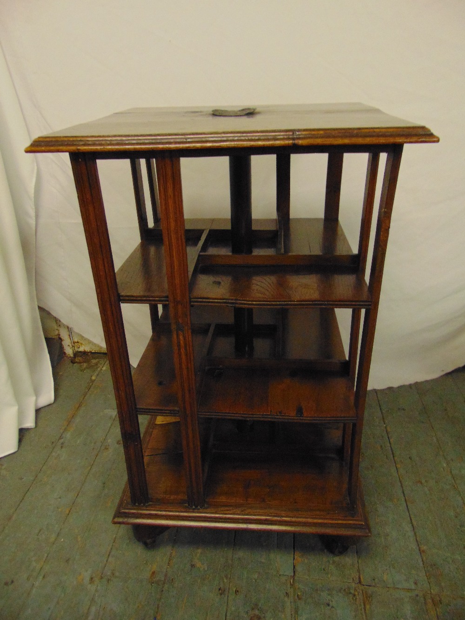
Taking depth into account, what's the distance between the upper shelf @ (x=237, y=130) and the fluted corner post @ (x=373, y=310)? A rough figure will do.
around 31 cm
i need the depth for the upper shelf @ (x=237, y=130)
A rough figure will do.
around 84 cm
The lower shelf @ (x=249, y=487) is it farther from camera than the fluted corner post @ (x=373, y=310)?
yes
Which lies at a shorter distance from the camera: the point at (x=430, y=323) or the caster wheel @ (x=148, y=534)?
the caster wheel @ (x=148, y=534)
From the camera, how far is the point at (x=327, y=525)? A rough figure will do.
around 109 cm
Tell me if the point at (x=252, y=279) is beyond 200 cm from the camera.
no
